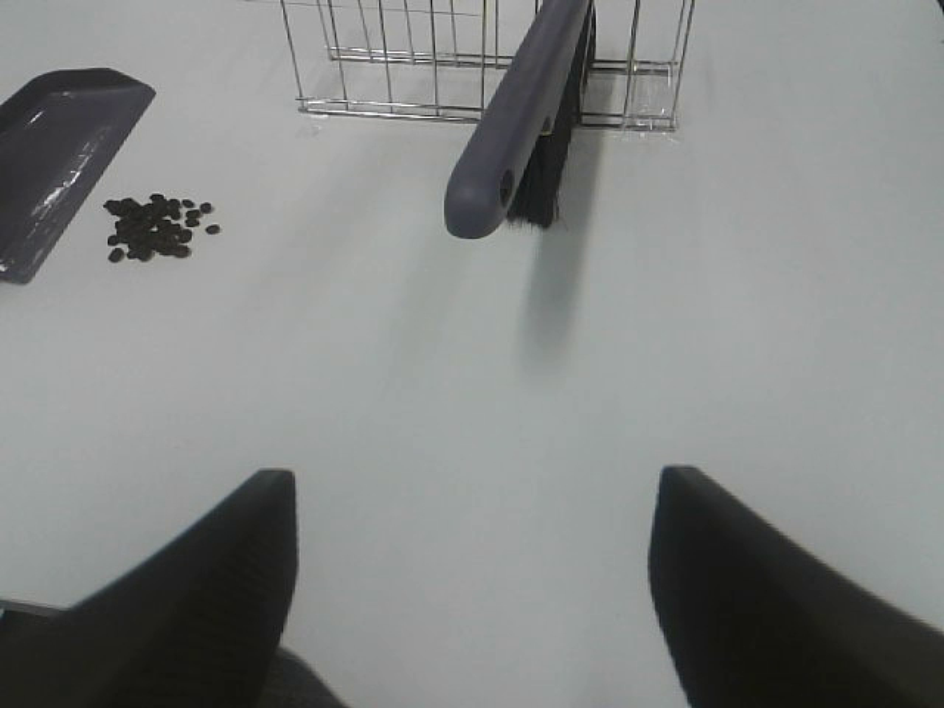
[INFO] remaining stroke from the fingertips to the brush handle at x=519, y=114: 27.7 cm.
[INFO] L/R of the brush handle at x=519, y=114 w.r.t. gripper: Right.
